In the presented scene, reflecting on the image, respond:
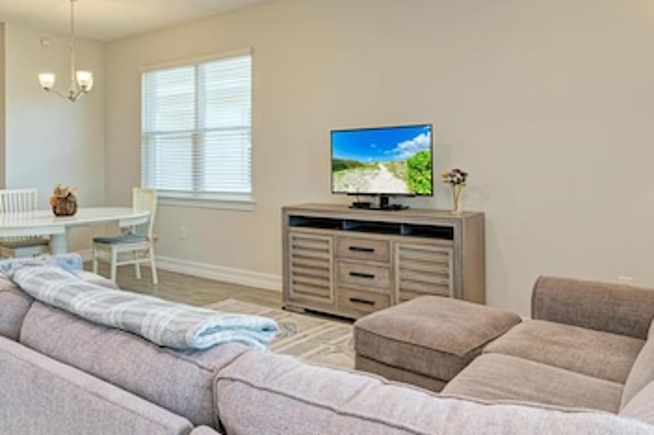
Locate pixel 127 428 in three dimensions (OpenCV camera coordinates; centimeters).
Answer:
(-37, 38, 103)

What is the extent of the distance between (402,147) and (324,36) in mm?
1316

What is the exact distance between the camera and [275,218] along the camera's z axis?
5.05m

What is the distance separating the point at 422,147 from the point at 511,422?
3.29 metres

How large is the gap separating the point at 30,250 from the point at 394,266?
3084 millimetres

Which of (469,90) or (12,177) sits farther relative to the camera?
(12,177)

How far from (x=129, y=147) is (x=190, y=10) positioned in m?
1.99

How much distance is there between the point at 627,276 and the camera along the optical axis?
3442 mm

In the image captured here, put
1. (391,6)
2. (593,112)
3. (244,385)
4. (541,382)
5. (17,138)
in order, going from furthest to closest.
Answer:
(17,138) → (391,6) → (593,112) → (541,382) → (244,385)

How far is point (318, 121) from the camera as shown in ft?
15.4

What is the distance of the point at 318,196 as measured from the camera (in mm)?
4741

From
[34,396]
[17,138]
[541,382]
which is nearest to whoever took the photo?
[34,396]

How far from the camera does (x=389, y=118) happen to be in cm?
429

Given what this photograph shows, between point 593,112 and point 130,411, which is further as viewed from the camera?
point 593,112

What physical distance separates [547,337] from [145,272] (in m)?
4.48

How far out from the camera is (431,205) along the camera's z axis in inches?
163

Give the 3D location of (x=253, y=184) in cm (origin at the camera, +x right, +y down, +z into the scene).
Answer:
(-72, -33, 518)

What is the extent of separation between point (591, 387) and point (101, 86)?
6.21m

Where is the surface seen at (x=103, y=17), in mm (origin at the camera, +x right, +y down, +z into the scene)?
(-2283, -2039, 5230)

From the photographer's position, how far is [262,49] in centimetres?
495

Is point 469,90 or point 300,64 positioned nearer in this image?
point 469,90

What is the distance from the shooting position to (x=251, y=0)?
4.81 meters

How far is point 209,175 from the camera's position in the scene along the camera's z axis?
219 inches
